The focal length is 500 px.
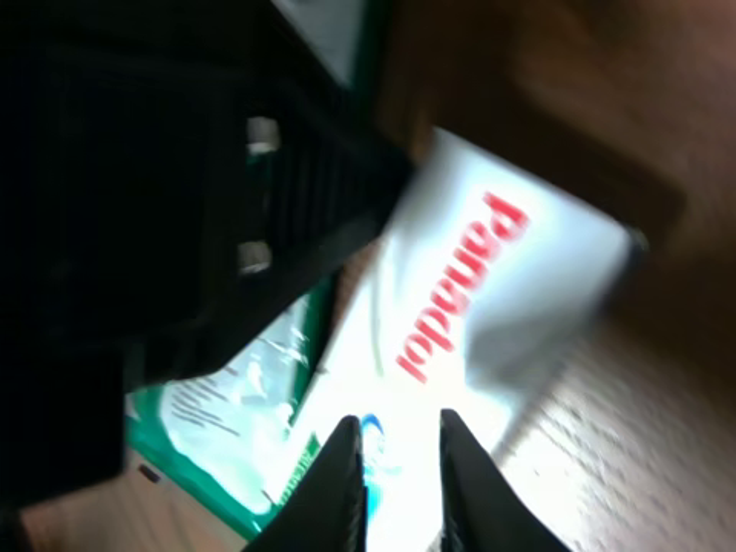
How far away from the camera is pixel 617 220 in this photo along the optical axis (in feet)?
0.376

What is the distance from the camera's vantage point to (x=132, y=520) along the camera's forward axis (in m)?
0.249

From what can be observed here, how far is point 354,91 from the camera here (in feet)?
0.492

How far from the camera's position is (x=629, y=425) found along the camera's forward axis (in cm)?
11.5

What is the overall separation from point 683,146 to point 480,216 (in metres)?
0.047

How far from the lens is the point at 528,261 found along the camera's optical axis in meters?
0.120

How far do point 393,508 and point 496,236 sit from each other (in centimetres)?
8.7

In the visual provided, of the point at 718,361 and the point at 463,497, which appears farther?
the point at 718,361

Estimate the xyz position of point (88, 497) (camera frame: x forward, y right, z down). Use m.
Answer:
(0.278, -0.154, 0.122)

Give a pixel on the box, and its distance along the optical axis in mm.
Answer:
(492, 308), 126 mm

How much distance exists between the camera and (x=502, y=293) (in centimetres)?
12.4

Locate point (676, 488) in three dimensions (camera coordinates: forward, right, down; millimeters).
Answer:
(109, 70, 48)

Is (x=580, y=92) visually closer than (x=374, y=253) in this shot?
Yes

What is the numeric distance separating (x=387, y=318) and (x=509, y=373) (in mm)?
37

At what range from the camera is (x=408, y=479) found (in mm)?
145

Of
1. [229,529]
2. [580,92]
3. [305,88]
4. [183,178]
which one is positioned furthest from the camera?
[229,529]

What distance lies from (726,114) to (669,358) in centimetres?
5.4

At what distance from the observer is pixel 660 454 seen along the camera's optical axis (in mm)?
111
